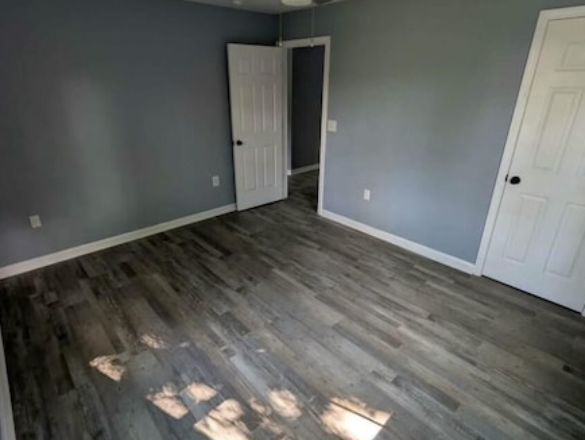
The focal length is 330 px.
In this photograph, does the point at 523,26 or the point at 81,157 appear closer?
the point at 523,26

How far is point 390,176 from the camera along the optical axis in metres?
3.47

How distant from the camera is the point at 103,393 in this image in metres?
1.86

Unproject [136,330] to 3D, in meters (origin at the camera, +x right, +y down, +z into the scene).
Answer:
(-1.10, 0.77, 2.33)

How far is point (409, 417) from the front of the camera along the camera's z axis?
5.92 ft

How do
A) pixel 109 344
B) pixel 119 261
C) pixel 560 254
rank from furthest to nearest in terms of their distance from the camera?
pixel 119 261 > pixel 560 254 > pixel 109 344

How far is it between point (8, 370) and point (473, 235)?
354 cm

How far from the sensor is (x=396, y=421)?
1.78m

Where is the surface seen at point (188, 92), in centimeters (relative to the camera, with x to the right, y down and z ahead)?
(-114, -139, 353)

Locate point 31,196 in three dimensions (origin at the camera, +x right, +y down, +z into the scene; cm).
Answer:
(-231, -21, 285)

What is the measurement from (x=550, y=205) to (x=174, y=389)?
114 inches

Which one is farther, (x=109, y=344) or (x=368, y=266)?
(x=368, y=266)

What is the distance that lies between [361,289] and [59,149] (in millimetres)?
2928

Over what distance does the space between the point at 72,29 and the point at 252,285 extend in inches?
104

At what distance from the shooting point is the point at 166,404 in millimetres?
1827

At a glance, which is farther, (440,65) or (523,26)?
(440,65)

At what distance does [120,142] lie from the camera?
321 centimetres

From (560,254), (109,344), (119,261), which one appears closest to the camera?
(109,344)

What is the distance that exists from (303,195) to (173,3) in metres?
2.89

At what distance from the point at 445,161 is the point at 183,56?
9.13 ft

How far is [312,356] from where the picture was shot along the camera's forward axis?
2.17 meters

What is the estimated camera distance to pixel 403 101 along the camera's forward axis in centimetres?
316

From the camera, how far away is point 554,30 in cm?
227
